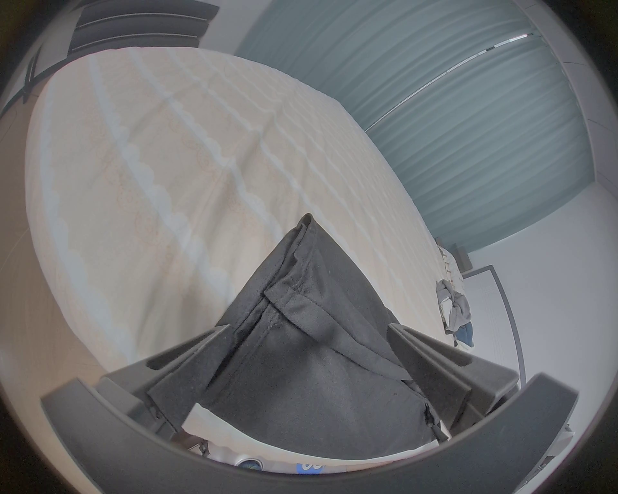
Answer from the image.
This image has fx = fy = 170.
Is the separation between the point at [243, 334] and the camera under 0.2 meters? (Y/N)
Y
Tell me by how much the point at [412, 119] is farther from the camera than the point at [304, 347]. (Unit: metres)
0.938 meters
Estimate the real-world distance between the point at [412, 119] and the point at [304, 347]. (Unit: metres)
1.756 meters
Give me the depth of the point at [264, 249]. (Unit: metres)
0.146 meters
